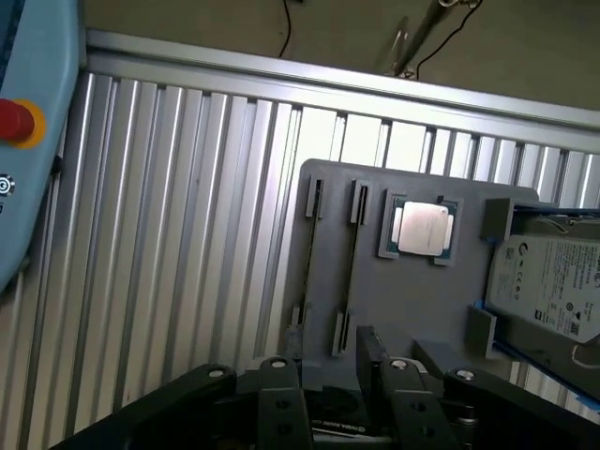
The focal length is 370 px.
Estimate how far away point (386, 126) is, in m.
0.326
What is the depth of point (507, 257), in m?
0.290
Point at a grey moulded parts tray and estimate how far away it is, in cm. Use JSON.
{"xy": [347, 283], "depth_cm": 31.8}
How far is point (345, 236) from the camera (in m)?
0.317
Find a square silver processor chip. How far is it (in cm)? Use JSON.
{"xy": [424, 225], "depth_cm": 30.4}
